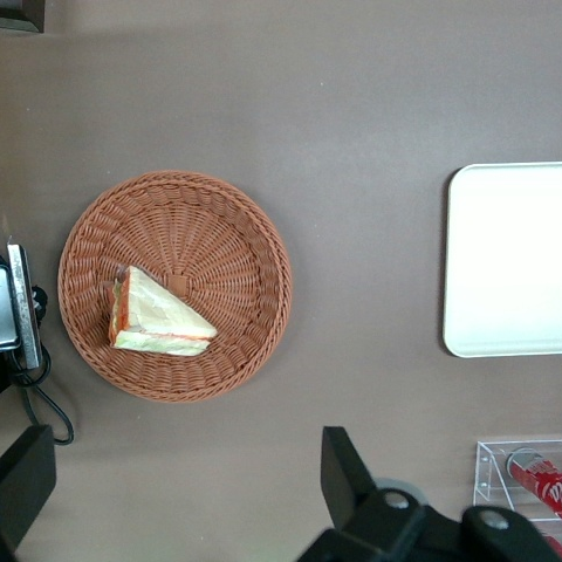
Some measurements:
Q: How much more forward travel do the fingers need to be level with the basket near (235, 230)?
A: 44.4 cm
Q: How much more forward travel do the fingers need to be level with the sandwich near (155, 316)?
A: 36.5 cm
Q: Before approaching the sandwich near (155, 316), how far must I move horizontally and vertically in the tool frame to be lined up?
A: 6.8 cm left; 4.3 cm down
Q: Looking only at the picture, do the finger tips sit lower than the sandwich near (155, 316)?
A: yes
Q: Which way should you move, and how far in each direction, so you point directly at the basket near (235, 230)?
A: 2.8 cm right; 5.4 cm up
